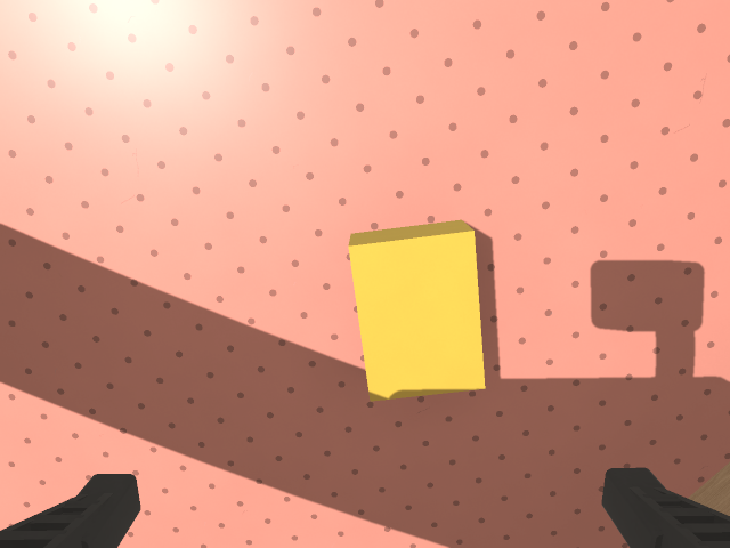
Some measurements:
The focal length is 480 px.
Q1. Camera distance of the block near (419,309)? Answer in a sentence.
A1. The z-distance from the camera to the block near (419,309) is 18.9 cm.

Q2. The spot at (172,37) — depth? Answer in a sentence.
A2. The spot at (172,37) is at a depth of 18.7 cm.

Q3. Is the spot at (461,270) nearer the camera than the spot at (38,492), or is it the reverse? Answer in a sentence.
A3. For the spot at (461,270) versus the spot at (38,492), closer to the camera is the spot at (461,270).

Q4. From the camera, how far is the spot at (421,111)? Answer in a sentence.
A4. In this image, the depth of the spot at (421,111) is roughly 19.4 cm.

